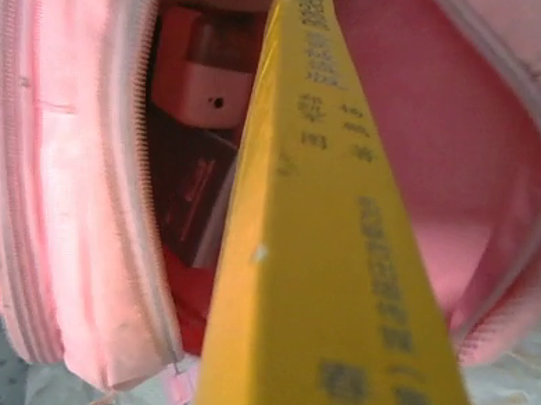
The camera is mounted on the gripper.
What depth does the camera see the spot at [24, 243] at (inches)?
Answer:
8.1 inches from the camera.
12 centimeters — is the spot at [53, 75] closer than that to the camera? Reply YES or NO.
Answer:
NO
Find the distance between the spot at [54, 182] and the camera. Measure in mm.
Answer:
That's 190 millimeters.
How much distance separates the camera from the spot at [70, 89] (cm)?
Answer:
It's roughly 17.7 centimeters from the lens.
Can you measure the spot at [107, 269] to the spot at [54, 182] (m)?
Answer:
0.037 meters or so.
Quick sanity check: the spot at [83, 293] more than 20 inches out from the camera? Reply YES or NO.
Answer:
NO
